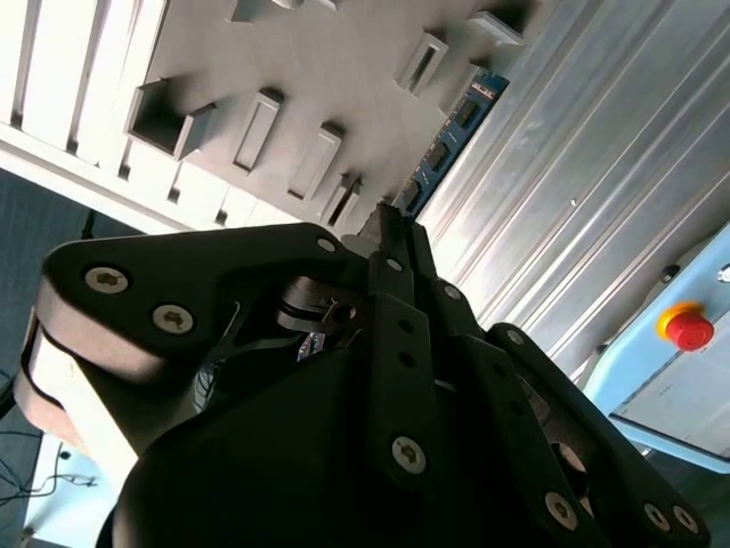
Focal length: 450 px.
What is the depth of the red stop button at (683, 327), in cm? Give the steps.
True size ≈ 3.6 cm
Edge pixels: (672, 306), (695, 350)
Size in pixels = sqrt((695 - 672)^2 + (350 - 306)^2) = 50 px
Distance = focal length * true size / size in pixels = 450 * 3.6 / 50 = 32.4 cm
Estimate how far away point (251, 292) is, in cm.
10.0
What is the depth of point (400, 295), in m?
0.113
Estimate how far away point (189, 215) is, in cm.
36.0
